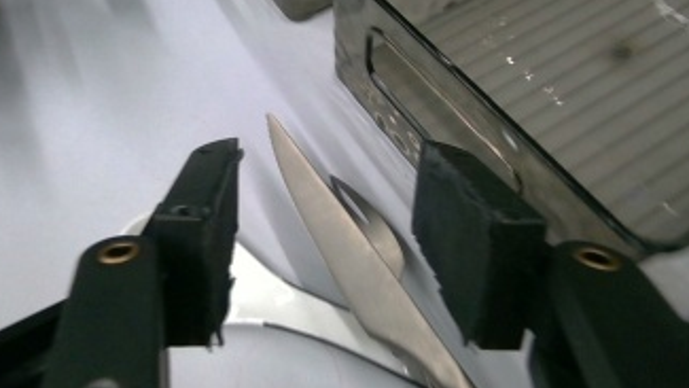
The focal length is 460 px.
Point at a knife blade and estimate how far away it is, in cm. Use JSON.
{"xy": [386, 312], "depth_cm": 16.2}
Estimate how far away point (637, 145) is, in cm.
20.7
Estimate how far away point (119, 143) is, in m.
0.24
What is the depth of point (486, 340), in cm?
7.5
